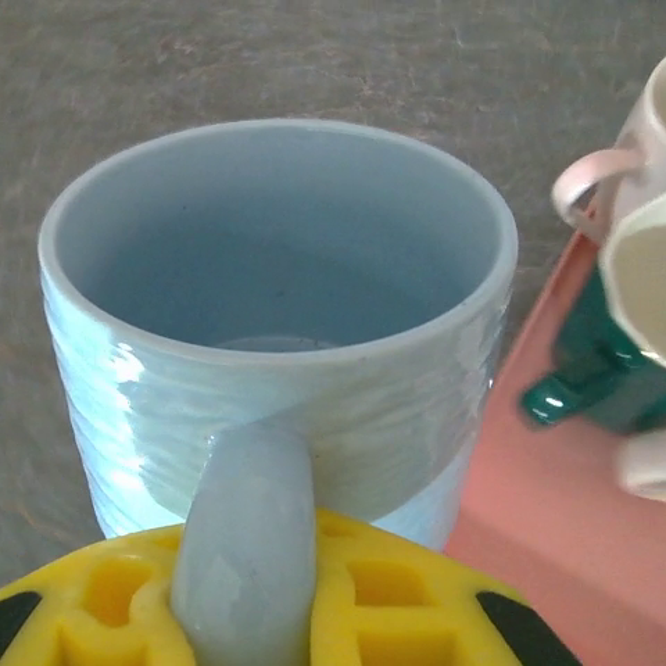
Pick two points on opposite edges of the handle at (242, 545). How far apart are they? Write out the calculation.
Physical size ≈ 1.6 cm
Edges: (181, 545), (315, 545)
Apparent size = 315 - 181 = 134 px
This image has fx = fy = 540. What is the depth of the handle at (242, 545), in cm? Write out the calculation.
Depth = focal length * physical size / apparent size = 540 * 1.6 / 134 = 6.4 cm
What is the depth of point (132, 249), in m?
0.13
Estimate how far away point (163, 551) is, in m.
0.07
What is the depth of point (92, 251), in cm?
11.9
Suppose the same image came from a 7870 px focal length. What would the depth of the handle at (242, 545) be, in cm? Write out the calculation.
Depth = focal length * physical size / apparent size = 7870 * 1.6 / 134 = 94.0 cm
